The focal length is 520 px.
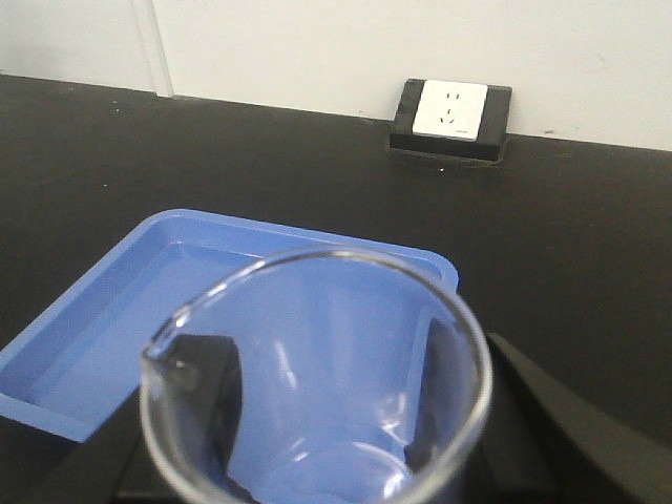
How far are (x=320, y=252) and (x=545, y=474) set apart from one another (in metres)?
0.06

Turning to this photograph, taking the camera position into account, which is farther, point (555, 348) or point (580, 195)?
point (580, 195)

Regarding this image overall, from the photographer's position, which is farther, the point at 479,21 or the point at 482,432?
the point at 479,21

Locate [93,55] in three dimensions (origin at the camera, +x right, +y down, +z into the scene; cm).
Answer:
(-43.2, -32.3, 93.8)

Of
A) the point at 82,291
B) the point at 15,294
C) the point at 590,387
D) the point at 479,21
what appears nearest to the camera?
the point at 590,387

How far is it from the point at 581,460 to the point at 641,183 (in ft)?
2.14

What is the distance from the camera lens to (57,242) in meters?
0.57

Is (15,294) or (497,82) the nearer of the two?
(15,294)

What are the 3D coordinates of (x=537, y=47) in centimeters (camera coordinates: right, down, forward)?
(25.9, -24.2, 67.3)

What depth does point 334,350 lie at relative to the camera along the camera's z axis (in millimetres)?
126

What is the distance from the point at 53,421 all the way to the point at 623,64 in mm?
707

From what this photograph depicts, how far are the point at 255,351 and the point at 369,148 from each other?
2.058ft

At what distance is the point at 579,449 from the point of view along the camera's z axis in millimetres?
72

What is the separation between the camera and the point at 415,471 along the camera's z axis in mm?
102

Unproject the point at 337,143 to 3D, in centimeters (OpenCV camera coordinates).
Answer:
(0.3, -13.2, 74.3)

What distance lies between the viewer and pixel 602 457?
0.07 metres

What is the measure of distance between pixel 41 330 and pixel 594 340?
453mm

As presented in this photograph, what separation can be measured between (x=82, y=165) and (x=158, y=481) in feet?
2.40

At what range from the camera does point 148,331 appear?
45.7 cm

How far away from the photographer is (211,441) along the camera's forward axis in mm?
89

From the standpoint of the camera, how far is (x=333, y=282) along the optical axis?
0.12 metres

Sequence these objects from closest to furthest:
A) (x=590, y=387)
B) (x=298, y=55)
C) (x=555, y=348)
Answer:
1. (x=590, y=387)
2. (x=555, y=348)
3. (x=298, y=55)

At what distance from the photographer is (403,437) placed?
0.408 feet
